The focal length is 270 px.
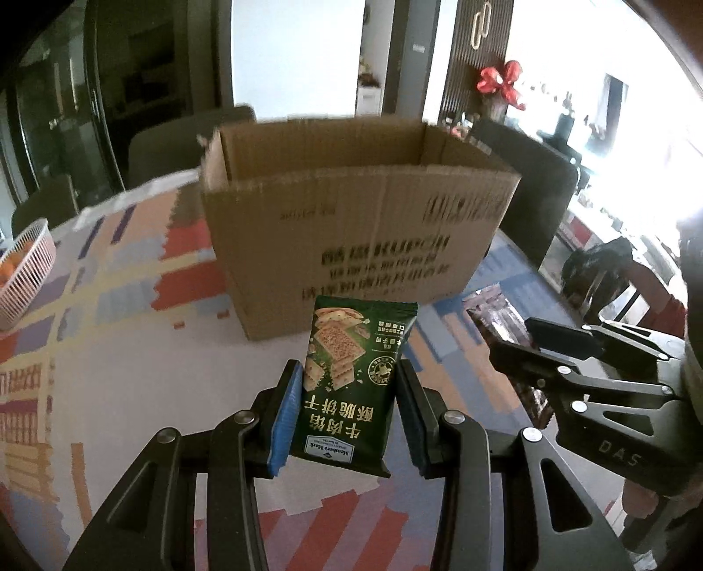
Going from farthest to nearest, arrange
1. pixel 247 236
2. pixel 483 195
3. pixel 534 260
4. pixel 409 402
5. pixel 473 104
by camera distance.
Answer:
pixel 473 104
pixel 534 260
pixel 483 195
pixel 247 236
pixel 409 402

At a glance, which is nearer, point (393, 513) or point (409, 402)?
point (409, 402)

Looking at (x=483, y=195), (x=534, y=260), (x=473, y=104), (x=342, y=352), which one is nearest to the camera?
(x=342, y=352)

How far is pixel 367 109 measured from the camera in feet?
9.45

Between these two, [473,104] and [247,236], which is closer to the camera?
[247,236]

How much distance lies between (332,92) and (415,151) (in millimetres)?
1141

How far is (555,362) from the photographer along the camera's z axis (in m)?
0.10

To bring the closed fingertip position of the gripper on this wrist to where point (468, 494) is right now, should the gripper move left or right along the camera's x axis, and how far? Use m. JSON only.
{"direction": "right", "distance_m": 0.027}

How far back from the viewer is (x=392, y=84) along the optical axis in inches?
101.95

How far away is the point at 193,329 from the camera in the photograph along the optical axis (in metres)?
0.24

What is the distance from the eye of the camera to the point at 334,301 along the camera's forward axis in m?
0.14

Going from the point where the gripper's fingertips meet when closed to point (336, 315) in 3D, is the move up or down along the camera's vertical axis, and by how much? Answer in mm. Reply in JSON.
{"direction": "up", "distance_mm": 27}

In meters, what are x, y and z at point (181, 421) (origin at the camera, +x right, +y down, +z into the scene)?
(-0.141, 0.103, 0.179)

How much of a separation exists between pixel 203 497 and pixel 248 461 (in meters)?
0.16

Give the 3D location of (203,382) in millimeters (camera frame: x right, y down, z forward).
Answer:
(-127, 74, 205)

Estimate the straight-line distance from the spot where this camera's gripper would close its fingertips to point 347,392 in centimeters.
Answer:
2.0

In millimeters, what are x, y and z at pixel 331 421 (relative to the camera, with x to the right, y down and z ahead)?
(-7, 51, 105)

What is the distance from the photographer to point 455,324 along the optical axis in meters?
0.26

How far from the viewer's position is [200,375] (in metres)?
0.21

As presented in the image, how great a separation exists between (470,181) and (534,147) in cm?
65.4

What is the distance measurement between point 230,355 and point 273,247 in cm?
12.3

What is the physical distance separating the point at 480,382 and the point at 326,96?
1.38m

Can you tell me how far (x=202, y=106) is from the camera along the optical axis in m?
1.00

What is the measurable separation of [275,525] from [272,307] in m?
0.17

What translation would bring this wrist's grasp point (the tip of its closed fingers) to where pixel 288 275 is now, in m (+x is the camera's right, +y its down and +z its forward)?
(-0.040, -0.050, 0.051)

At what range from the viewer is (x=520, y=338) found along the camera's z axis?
14.5 centimetres
